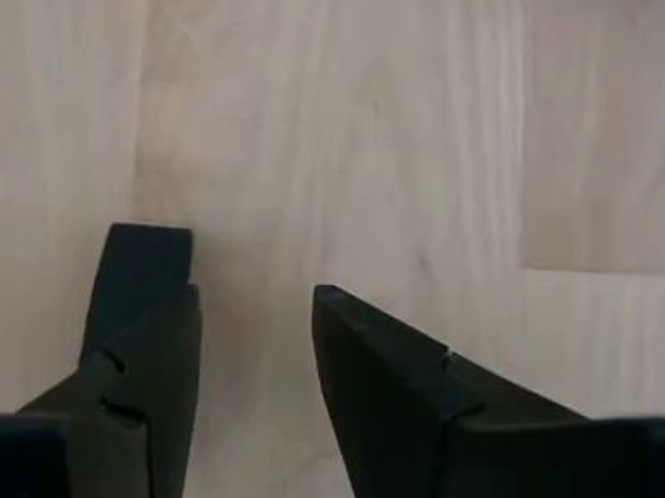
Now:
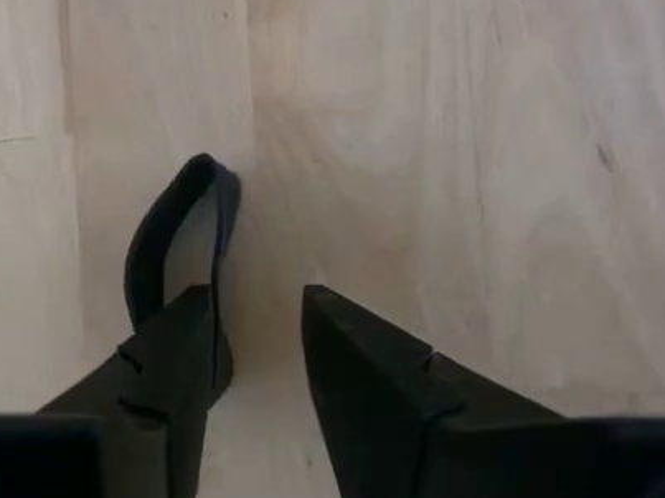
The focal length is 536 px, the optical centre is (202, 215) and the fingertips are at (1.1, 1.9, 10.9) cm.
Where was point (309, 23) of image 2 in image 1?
[197, 96]
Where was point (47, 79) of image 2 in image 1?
out of view
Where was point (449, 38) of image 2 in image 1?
[314, 135]
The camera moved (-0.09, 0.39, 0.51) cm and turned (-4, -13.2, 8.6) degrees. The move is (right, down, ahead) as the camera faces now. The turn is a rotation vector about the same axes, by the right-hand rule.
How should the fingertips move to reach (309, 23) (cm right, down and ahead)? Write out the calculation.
Match in image 1: (197, 96)
Lens distortion: small
Without the rotation = (197, 96) rotated by (4, 13.2, -8.6) degrees = (301, 46)
Shift in y = 46 - 23 = 23 px
Pixels from centre = 46 - 215 = -169 px
Depth = (focal length * move down - pixels from centre * move ahead) / shift = (536 * 0.39 - (-169) * 0.51) / 23 = (209.04 - (-86.19)) / 23 = 295.23 / 23 = 12.8 cm
Right of the camera = (x - centre x) * depth / focal length = (309 - 202) * 12.8 / 536 = 2.6 cm
Down from the camera = (y - centre y) * depth / focal length = (23 - 215) * 12.8 / 536 = -4.6 cm
From the fingertips = (right, down, depth) - fingertips = (2.6, -4.6, 12.8) - (1.1, 1.9, 10.9) = (1.5, -6.5, 1.9) cm
Between the fingers? no
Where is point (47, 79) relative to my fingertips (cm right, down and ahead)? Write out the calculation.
Match in image 1: out of view, so can't triangulate
Depth ≈ 14.2 cm
Right of the camera = (x - centre x) * depth / focal length = (47 - 202) * 14.2 / 536 = -4.1 cm
Down from the camera = (y - centre y) * depth / focal length = (79 - 215) * 14.2 / 536 = -3.6 cm
From the fingertips = (right, down, depth) - fingertips = (-4.1, -3.6, 14.2) - (1.1, 1.9, 10.9) = (-5.2, -5.5, 3.3) cm
Between the fingers? no
